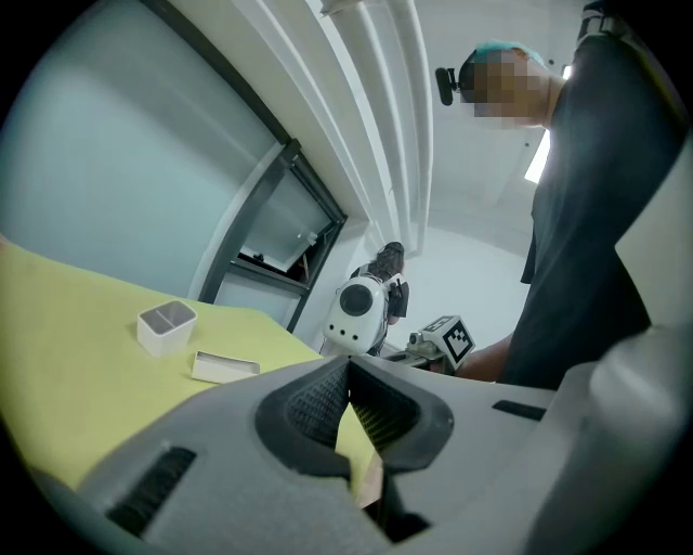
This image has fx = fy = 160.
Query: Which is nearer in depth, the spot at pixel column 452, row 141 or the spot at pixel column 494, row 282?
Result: The spot at pixel column 452, row 141.
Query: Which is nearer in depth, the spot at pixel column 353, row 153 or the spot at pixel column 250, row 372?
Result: The spot at pixel column 250, row 372.
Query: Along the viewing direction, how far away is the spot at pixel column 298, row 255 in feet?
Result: About 5.3ft.
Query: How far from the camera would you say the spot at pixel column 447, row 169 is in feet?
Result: About 6.0ft.
